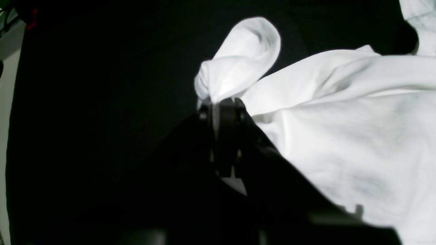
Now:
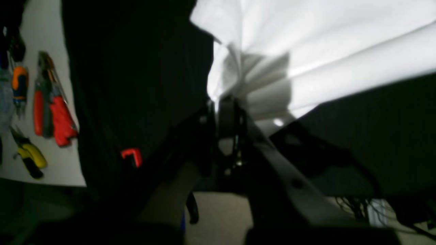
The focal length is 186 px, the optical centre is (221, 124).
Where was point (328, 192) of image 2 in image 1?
out of view
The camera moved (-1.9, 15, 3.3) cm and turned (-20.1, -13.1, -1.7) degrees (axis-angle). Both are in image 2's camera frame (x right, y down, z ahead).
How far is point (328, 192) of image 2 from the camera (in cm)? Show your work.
In image 1: out of view, so can't triangulate
Depth by eye ≈ 16.1 cm
